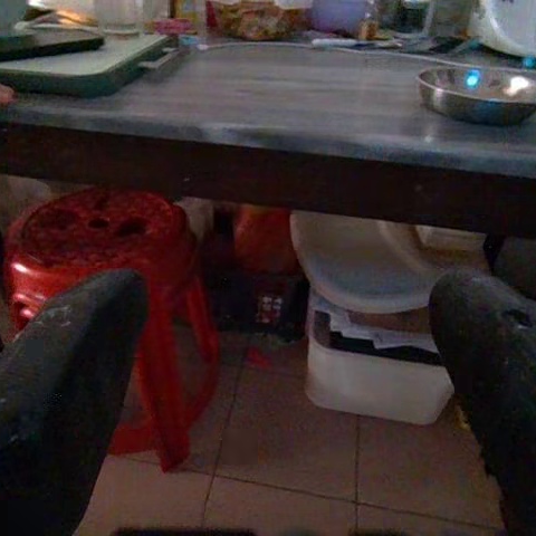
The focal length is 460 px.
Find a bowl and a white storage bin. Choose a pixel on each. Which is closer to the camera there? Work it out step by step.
Bowl: pixel (477, 105), depth ≈ 43.1 cm
White storage bin: pixel (351, 382), depth ≈ 91.2 cm
Compare the depths: 43.1 < 91.2
Answer: bowl
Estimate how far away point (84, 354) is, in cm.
6.9
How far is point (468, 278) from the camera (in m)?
0.096
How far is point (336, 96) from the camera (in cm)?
49.9
